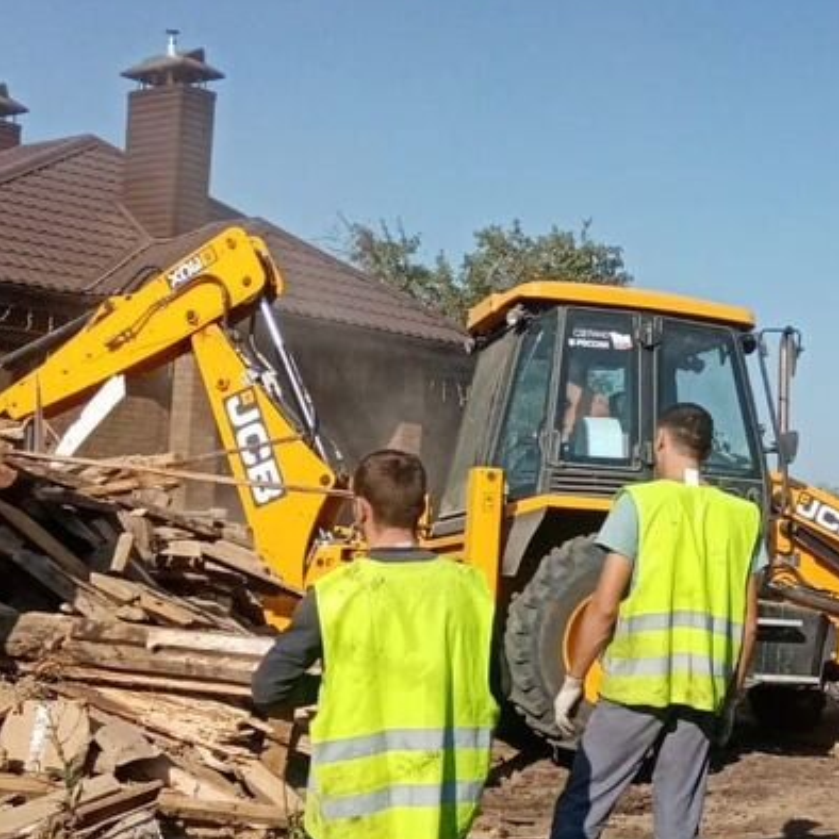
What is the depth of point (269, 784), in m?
5.57
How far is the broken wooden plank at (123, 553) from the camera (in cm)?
697.7
